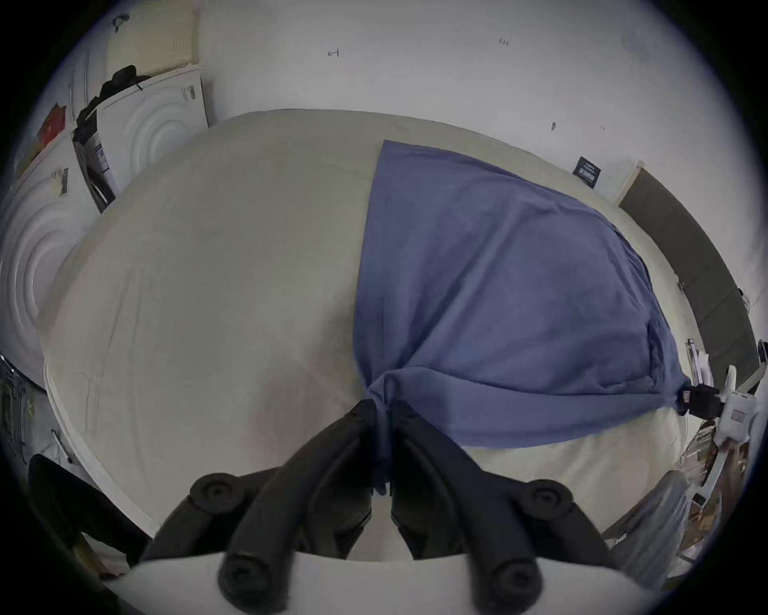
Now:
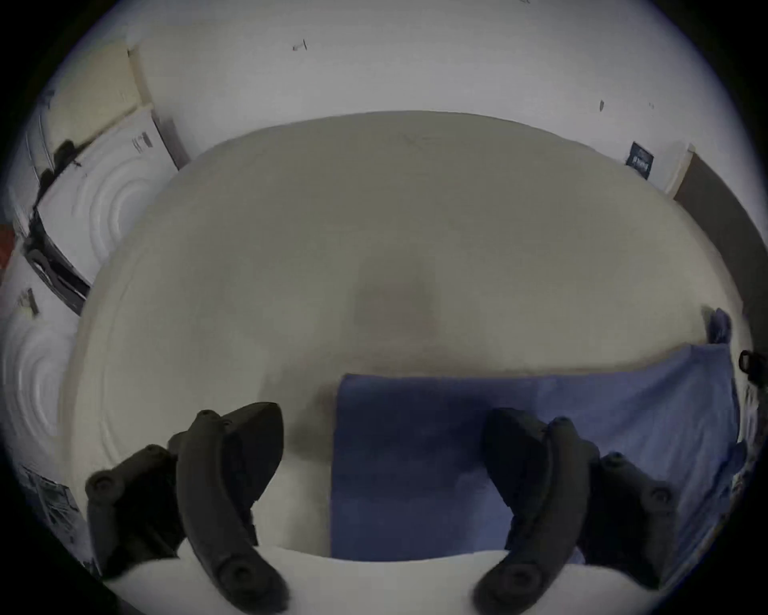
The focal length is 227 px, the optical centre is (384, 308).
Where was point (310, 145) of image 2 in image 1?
[336, 121]
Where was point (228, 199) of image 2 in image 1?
[284, 135]
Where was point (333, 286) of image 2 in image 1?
[363, 160]
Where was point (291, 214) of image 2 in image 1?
[335, 142]
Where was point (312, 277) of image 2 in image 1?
[352, 157]
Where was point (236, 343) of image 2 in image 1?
[312, 169]
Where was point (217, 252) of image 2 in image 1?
[288, 149]
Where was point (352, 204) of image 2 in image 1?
[369, 143]
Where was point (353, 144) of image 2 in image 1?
[365, 125]
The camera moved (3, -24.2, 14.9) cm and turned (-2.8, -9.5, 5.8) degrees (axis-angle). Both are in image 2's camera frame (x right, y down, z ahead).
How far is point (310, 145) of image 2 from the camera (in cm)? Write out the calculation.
In image 1: (336, 121)
Lens distortion: too large to triangulate
Depth ≈ 35.1 cm
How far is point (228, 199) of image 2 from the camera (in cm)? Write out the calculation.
In image 1: (284, 135)
Lens distortion: too large to triangulate
Depth ≈ 27.2 cm
